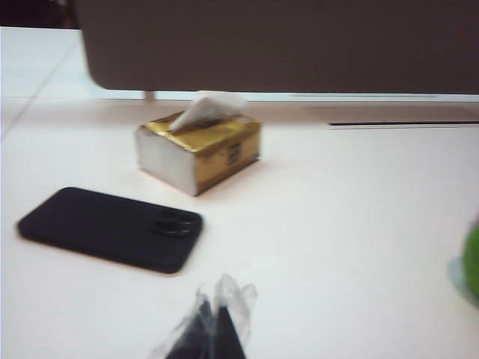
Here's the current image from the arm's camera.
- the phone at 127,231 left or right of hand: Left.
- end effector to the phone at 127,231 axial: 7.5 in.
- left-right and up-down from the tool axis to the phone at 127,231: Left: 4.1 in, down: 4.6 in.
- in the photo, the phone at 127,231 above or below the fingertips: Above.
